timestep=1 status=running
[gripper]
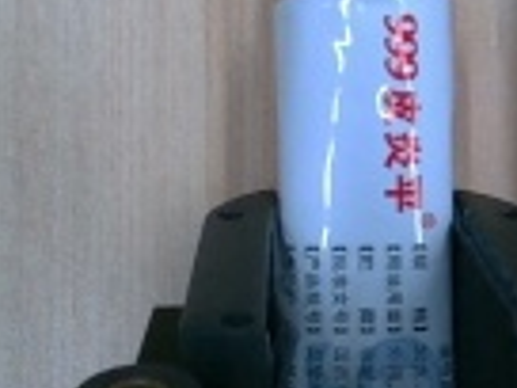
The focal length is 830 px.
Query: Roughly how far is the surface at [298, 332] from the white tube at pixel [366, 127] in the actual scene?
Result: approx 2.2 cm
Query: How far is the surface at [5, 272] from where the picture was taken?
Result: The depth is 11.3 cm.
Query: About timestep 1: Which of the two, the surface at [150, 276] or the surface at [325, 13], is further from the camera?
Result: The surface at [150, 276].
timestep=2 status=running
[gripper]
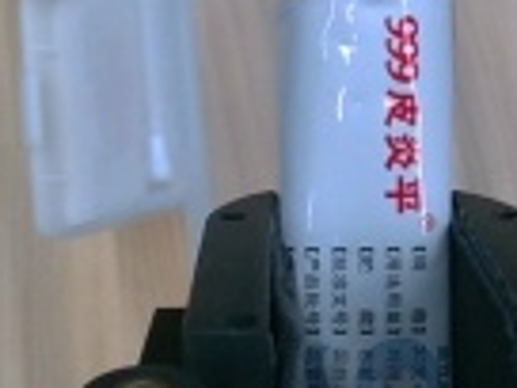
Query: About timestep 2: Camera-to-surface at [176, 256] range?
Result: Approximately 26.7 cm.
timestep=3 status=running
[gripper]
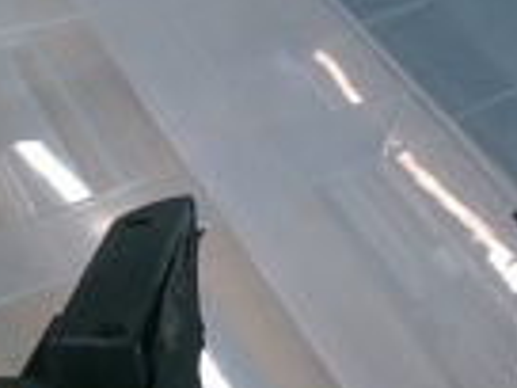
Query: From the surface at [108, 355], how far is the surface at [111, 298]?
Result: Looks like 0.8 cm.
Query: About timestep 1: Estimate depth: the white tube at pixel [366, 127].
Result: I'd estimate 8.0 cm.
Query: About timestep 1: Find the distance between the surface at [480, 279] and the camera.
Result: The depth is 7.7 cm.
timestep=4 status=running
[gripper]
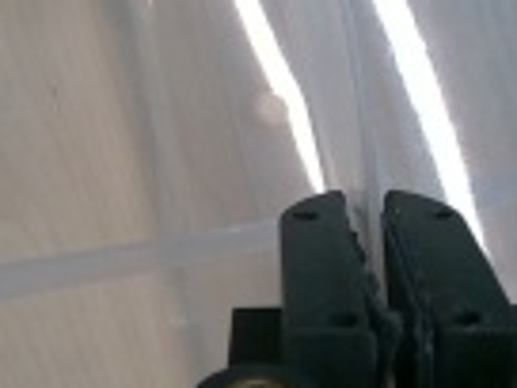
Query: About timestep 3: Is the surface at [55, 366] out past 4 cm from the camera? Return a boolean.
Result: true
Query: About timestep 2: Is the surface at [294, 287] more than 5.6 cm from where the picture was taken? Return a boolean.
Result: true
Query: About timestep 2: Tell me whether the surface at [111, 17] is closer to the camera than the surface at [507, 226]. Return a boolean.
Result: false
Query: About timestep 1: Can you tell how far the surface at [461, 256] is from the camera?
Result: Roughly 8.2 cm from the viewpoint.
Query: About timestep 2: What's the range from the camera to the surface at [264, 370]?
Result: It's roughly 7.1 cm from the lens.
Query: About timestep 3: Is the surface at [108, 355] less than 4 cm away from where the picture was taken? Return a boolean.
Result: false
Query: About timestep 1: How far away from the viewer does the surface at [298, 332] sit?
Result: It's roughly 8.3 cm from the lens.
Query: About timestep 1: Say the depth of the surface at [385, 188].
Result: Its depth is about 8.1 cm.
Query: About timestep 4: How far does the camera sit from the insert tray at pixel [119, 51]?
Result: Somewhere near 31.1 cm.
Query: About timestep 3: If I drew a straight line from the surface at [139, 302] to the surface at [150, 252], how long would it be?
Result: About 1.0 cm.
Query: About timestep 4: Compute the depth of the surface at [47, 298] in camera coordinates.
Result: I'd estimate 28.2 cm.
